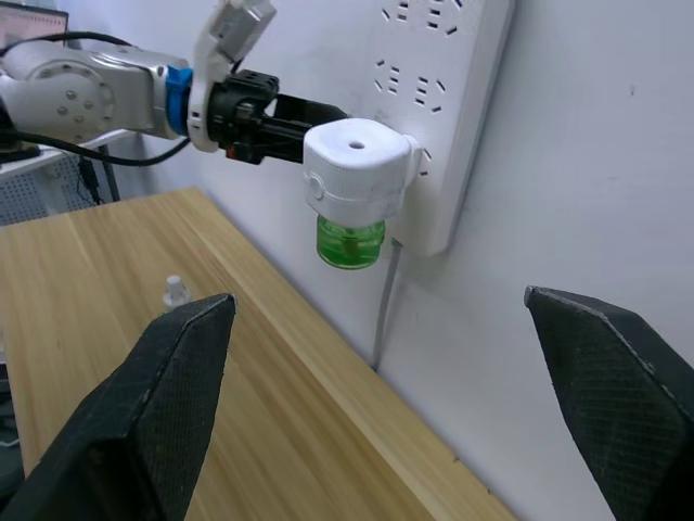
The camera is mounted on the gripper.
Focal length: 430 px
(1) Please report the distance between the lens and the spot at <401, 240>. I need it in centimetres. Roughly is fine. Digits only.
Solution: 30
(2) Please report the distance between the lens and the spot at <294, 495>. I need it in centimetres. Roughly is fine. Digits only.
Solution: 34
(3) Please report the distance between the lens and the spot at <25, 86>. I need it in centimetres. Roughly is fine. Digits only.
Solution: 25
